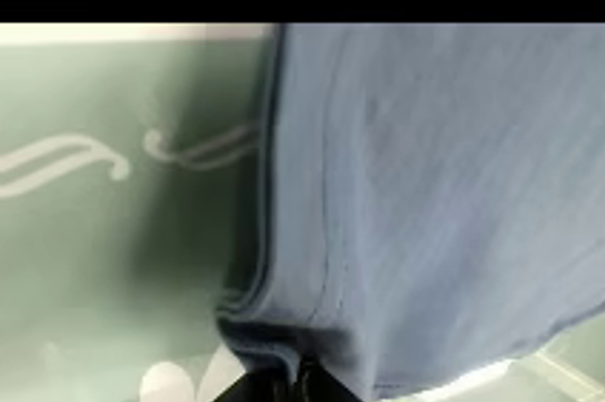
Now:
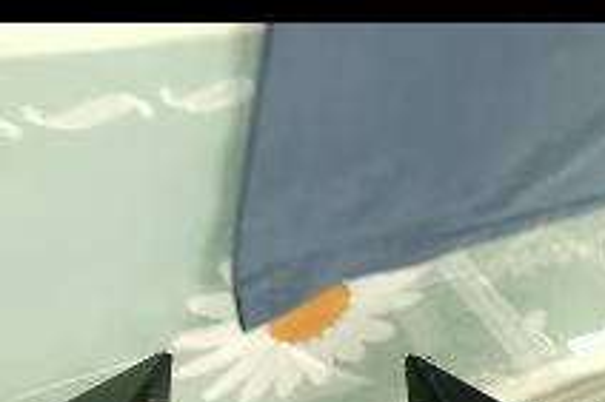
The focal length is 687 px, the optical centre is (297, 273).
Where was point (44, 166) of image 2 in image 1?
out of view
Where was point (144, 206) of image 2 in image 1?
out of view
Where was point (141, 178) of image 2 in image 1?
out of view
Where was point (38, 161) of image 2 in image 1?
out of view
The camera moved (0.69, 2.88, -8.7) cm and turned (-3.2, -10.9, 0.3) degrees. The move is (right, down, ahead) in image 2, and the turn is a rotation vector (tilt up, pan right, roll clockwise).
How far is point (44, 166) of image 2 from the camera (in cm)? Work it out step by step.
Match in image 1: out of view, so can't triangulate
Estimated depth ≈ 19.2 cm
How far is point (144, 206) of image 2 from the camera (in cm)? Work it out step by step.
Match in image 1: out of view, so can't triangulate
Estimated depth ≈ 21.7 cm
